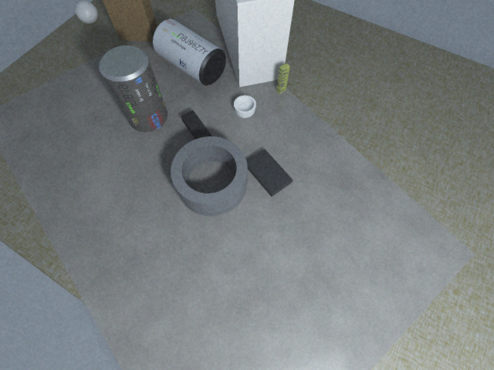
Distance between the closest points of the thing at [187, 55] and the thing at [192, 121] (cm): 5 cm
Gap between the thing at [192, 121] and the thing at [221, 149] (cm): 2 cm
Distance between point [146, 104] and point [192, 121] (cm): 8 cm
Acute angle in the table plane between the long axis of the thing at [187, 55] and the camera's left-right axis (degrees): 40 deg
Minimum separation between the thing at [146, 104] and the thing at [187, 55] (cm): 7 cm
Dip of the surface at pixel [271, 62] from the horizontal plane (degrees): 90 deg
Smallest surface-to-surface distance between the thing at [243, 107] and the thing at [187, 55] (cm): 6 cm
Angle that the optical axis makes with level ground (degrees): 65 deg
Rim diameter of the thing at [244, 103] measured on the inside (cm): 3 cm
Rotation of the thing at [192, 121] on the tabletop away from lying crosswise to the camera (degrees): 56 deg
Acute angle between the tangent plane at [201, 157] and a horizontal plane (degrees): 90 deg
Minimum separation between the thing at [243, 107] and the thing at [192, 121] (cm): 6 cm
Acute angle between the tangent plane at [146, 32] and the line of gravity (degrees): 0 deg
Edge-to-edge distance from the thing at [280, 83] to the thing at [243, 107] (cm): 5 cm
